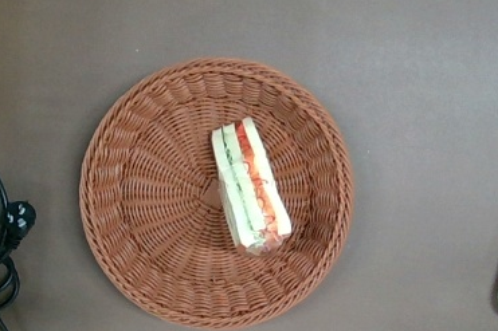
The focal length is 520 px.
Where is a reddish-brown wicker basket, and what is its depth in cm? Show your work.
Location: (159, 235)
Edges: (81, 194), (352, 194)
Size in the image = 352 - 81 = 271 px
True size ≈ 29.0 cm
Distance = focal length * true size / size in the image = 520 * 29.0 / 271 = 55.6 cm
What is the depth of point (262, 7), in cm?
56.9
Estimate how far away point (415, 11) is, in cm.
57.1
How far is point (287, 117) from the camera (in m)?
0.568
